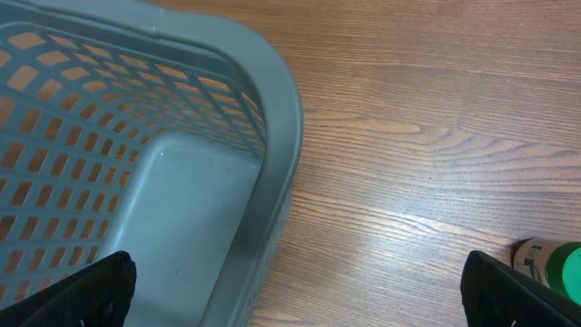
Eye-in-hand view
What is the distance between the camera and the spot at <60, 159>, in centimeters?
32.2
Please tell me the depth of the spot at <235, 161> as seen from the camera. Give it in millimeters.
425
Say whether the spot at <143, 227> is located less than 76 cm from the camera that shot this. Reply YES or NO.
YES
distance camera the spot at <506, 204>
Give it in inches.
14.5
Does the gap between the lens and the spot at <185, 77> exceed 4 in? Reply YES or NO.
YES
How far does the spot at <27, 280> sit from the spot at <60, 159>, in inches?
5.5
